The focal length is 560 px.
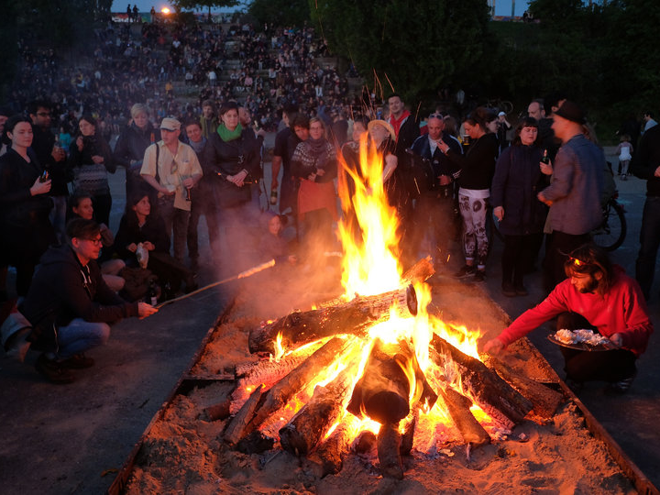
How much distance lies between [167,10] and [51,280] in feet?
168

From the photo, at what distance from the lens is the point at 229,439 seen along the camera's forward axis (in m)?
3.68

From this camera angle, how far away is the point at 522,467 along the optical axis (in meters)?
3.47

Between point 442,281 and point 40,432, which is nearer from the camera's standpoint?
point 40,432

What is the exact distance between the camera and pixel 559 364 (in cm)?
524

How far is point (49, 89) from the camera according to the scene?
105 feet

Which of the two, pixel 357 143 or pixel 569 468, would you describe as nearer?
pixel 569 468

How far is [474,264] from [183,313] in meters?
3.85

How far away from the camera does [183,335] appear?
5953 millimetres

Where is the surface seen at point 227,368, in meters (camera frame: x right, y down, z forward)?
(-0.87, 1.02, 4.79)

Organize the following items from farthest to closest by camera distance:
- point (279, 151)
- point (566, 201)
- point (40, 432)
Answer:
1. point (279, 151)
2. point (566, 201)
3. point (40, 432)

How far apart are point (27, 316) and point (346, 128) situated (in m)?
9.46

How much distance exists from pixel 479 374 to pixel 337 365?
1069 millimetres

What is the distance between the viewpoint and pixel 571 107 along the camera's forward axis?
5708 mm

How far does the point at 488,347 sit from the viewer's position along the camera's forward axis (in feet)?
15.1

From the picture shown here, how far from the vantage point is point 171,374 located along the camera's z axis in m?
5.10

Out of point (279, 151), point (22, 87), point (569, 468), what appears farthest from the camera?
point (22, 87)

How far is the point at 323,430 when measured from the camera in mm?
3636

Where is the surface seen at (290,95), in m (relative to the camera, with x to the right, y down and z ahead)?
(-2.16, -8.20, 30.51)

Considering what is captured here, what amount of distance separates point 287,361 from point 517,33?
147 ft

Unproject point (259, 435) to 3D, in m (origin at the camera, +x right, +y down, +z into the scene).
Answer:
(-0.46, 1.24, 3.70)

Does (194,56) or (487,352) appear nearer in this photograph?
(487,352)

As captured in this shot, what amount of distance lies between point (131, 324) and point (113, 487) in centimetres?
338
